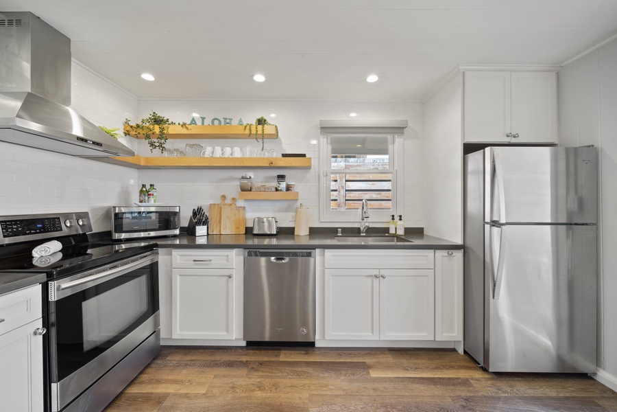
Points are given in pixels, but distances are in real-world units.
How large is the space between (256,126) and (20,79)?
1.69 metres

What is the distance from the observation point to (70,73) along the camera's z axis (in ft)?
6.56

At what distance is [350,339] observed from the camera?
2447 millimetres

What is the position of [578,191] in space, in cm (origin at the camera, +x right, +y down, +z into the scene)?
(193, -10, 205)

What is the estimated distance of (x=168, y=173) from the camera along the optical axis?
3135 millimetres

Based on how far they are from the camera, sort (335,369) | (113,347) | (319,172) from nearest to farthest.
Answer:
(113,347) → (335,369) → (319,172)

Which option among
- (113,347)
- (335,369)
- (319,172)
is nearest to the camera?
(113,347)

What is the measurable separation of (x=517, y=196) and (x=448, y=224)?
26.6 inches

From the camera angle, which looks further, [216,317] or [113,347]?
[216,317]

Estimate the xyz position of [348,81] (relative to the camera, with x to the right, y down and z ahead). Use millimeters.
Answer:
(372, -1155, 2678)

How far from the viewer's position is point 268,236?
289 centimetres

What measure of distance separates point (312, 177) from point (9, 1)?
2.48 metres

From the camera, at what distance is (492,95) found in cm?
239

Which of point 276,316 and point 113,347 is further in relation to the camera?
point 276,316

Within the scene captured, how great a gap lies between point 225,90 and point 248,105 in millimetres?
324

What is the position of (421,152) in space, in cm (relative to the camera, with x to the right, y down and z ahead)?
(124, -59, 316)

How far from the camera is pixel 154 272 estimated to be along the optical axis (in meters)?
2.33

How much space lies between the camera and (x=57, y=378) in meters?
1.41

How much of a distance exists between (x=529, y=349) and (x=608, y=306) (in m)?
0.60

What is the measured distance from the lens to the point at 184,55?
2227 mm

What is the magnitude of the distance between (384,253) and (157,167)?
2.50 m

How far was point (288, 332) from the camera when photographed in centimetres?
242
